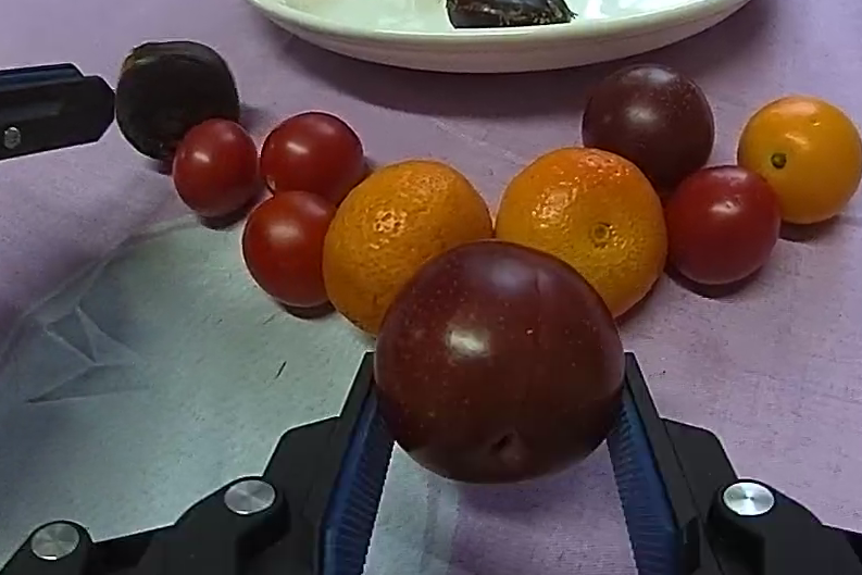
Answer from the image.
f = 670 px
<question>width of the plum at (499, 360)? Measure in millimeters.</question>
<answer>About 39 mm across.</answer>
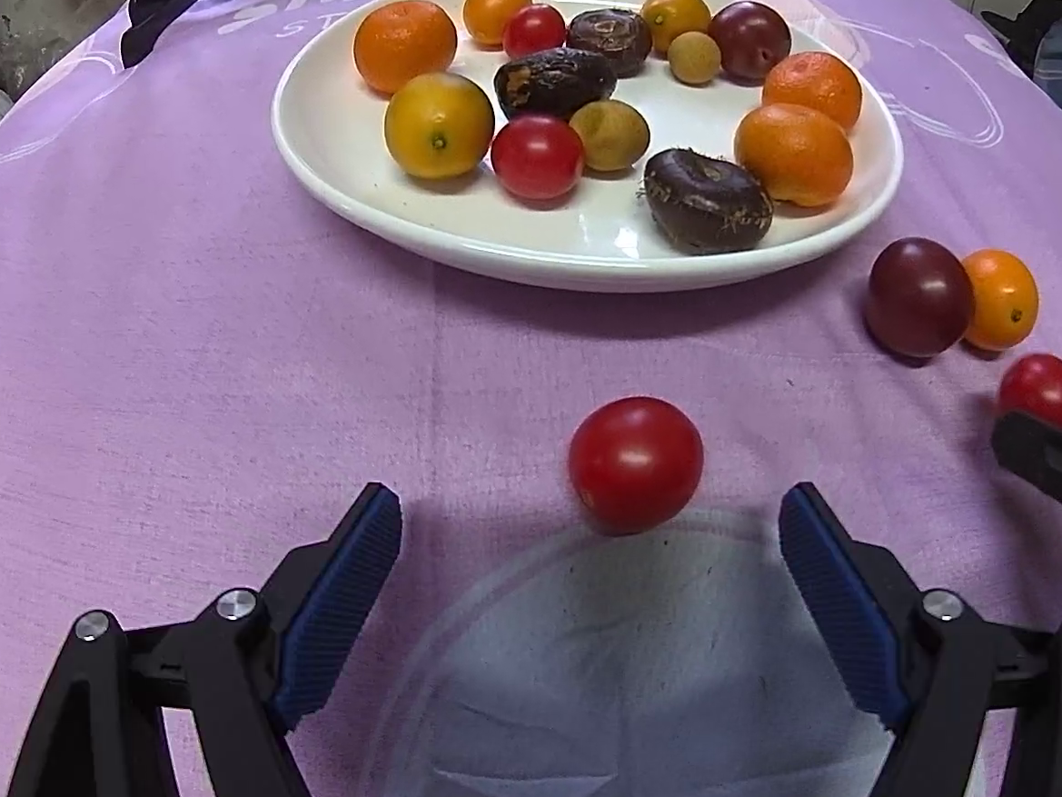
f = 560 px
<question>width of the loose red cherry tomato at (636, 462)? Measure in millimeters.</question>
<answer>About 30 mm across.</answer>
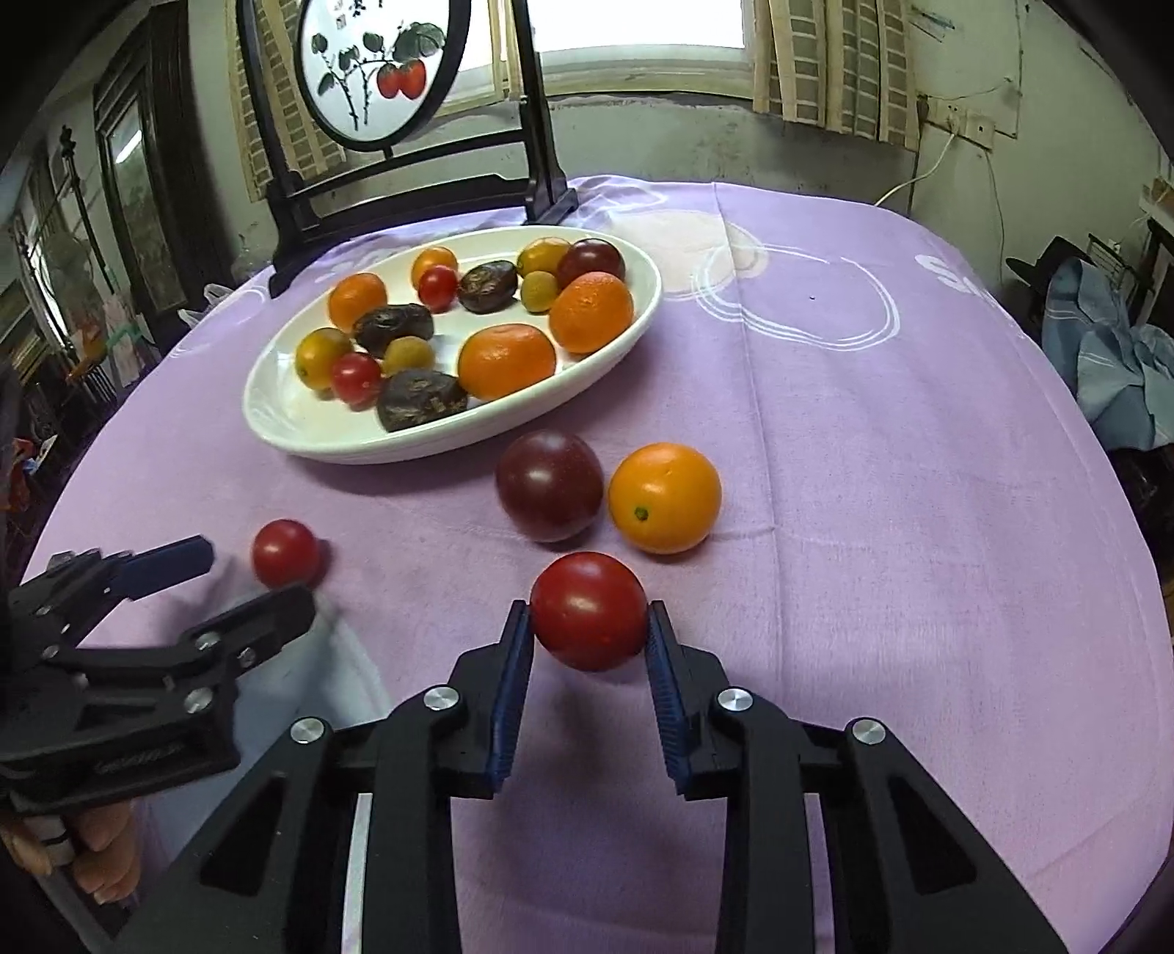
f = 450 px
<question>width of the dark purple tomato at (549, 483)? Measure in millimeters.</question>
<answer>About 36 mm across.</answer>
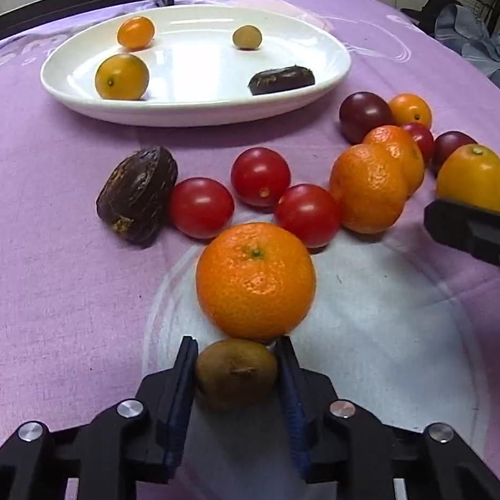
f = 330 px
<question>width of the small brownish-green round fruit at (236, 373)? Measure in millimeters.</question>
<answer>About 26 mm across.</answer>
